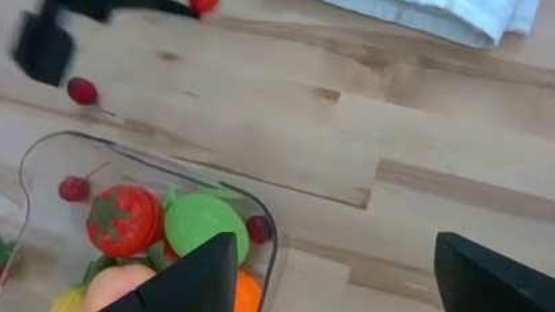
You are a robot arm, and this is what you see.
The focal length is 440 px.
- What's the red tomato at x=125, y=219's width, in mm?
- About 52 mm, judging by the image.
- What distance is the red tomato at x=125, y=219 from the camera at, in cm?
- Estimated at 31.1 cm.
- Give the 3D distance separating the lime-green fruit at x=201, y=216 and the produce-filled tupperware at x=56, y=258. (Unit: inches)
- Straight line: 6.0 in.
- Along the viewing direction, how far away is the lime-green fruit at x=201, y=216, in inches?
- I'd estimate 12.3 in.
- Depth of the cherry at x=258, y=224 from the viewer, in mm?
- About 339 mm from the camera.
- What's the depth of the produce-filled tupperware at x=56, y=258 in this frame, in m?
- Depth: 0.368 m.
